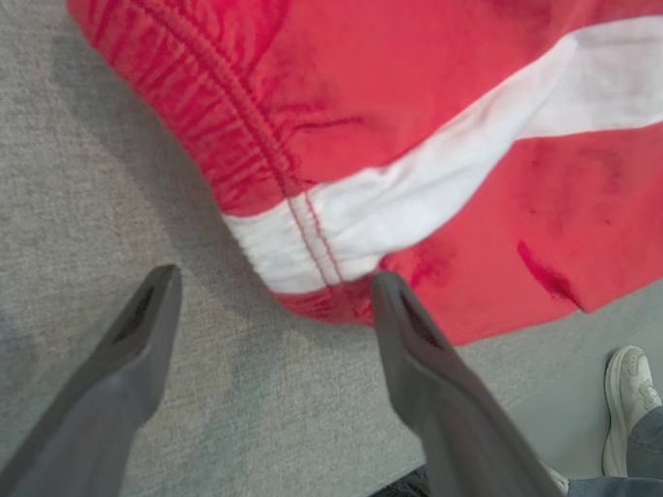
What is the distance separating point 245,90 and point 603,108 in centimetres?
12.5

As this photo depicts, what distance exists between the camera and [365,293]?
0.113 meters

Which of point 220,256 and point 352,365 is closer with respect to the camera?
point 220,256

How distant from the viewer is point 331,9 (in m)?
0.090

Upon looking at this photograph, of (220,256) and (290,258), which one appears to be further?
(220,256)

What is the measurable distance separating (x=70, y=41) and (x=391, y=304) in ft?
0.296

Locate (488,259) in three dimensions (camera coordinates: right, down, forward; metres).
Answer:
(0.044, 0.003, 0.143)

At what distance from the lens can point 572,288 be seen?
166 millimetres

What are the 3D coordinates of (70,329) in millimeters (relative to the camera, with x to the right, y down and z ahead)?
(-58, 18, 97)

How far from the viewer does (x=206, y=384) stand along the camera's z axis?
12.0 cm

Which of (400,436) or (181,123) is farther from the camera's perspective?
(400,436)

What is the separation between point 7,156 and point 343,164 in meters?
0.070

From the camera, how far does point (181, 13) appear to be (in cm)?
7.7

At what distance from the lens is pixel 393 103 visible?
0.097 meters

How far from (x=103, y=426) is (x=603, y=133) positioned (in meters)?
0.166

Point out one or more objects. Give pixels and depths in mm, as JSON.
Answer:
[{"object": "pale shoe", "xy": [632, 391], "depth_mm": 897}, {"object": "garment", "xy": [410, 91], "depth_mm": 101}]

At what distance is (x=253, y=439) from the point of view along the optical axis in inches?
5.20

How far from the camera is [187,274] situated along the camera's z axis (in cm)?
11.6
